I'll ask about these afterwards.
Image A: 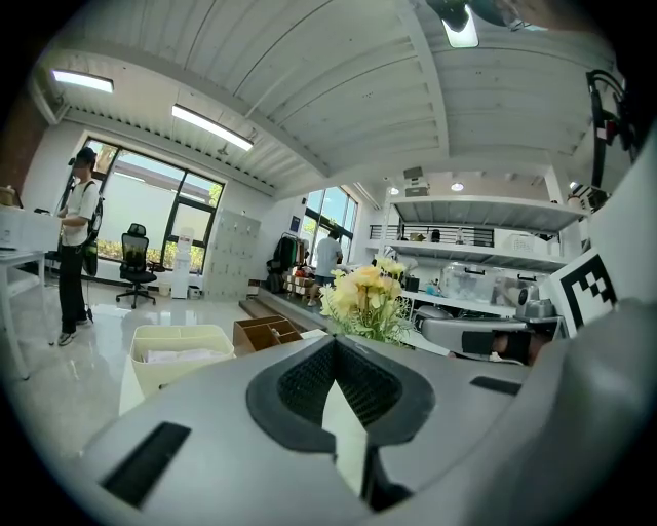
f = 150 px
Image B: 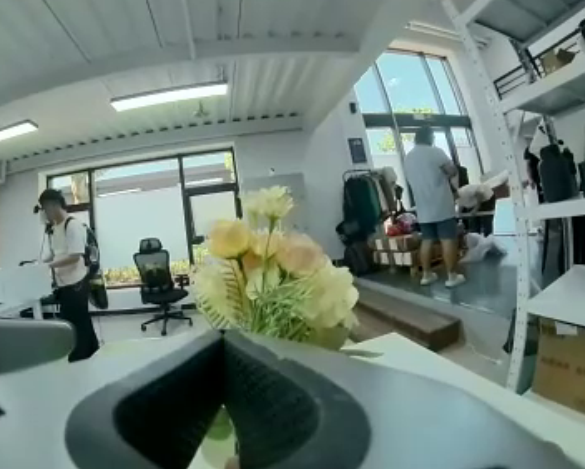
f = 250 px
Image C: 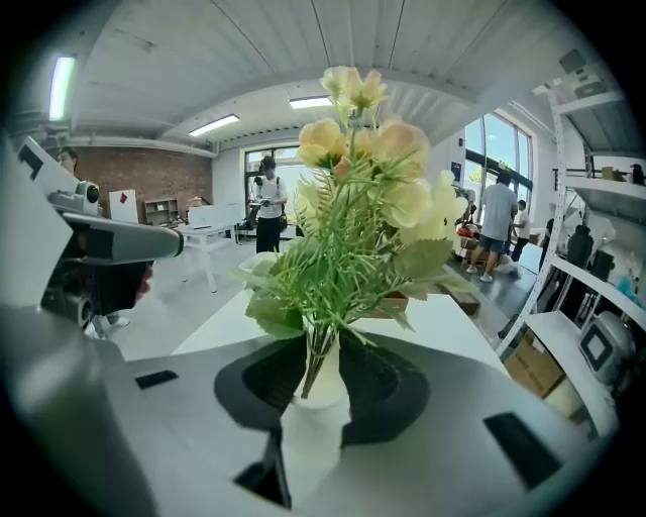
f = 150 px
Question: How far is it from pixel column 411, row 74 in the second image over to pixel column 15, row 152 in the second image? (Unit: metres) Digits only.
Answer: 7.74

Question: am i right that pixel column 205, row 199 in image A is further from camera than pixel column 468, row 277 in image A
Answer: yes

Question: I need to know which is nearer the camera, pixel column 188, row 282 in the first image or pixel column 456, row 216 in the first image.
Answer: pixel column 456, row 216 in the first image

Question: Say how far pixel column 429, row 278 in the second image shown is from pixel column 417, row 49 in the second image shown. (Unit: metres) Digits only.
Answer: 5.41

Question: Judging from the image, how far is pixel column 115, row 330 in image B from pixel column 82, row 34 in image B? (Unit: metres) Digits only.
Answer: 3.33

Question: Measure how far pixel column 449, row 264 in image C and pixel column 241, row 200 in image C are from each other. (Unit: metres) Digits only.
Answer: 4.98

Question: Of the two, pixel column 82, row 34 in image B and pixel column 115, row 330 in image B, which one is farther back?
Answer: pixel column 115, row 330 in image B

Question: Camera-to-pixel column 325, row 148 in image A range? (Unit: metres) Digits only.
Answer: 2.06

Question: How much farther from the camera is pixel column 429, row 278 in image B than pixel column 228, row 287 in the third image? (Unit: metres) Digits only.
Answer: 0.65

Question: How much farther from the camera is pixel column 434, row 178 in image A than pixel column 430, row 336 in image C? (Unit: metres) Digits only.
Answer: 4.75

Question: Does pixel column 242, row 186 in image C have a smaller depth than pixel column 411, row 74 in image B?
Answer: yes

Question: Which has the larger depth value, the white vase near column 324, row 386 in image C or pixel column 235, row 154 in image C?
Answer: pixel column 235, row 154 in image C

